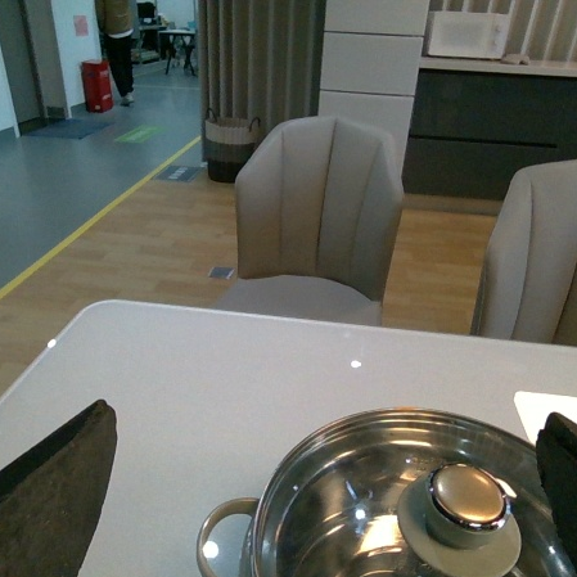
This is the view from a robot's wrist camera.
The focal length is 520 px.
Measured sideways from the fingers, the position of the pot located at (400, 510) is 6.5 centimeters right.
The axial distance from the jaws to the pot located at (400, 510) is 13.1 centimeters.
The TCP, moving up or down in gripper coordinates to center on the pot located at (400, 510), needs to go 18.8 centimeters down.
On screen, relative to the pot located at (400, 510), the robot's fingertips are higher.
